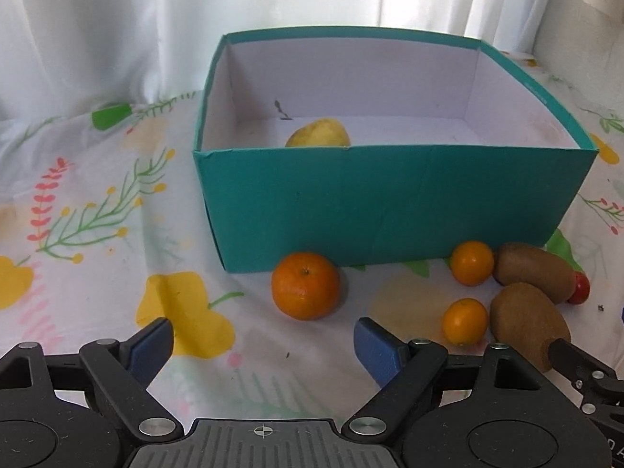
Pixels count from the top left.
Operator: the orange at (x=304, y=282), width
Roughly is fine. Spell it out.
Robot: Forty-four millimetres.
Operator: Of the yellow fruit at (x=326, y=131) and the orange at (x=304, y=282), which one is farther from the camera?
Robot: The yellow fruit.
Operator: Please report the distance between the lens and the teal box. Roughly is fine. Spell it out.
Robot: One hundred seventy millimetres.
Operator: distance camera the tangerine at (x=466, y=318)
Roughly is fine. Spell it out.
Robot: One hundred ninety-two millimetres.
